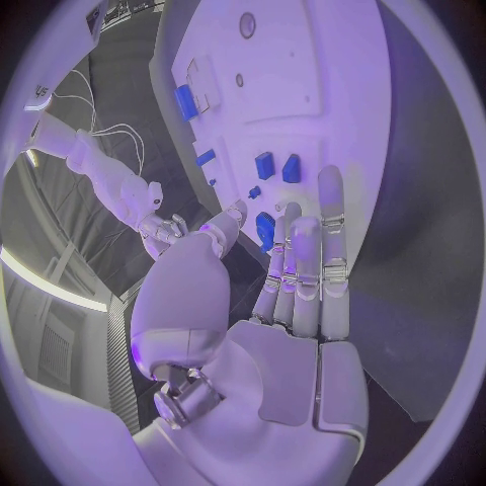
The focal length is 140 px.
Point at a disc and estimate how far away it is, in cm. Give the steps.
Position in the image: (264, 229)
Opposite edges: (265, 213), (265, 251)
Apparent size = 251 - 213 = 38 px
Physical size: about 6.2 cm
Depth = focal length * physical size / apparent size = 140 * 6.2 / 38 = 22.8 cm
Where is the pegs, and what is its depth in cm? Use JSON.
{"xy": [292, 169], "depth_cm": 11.7}
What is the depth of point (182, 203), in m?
1.08
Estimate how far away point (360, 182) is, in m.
0.08
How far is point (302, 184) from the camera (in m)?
0.13
